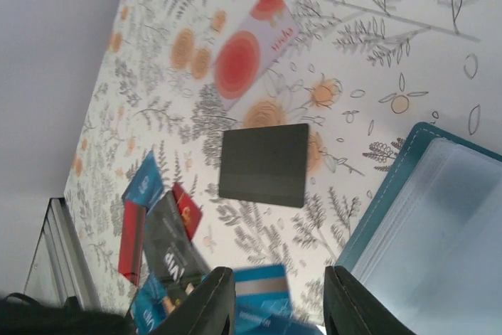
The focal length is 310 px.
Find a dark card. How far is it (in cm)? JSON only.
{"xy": [264, 152], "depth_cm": 21.5}
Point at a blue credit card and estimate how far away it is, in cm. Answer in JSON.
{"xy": [262, 284], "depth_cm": 20.7}
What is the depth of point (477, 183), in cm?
11.9
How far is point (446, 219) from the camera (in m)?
0.126
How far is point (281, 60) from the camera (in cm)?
21.2
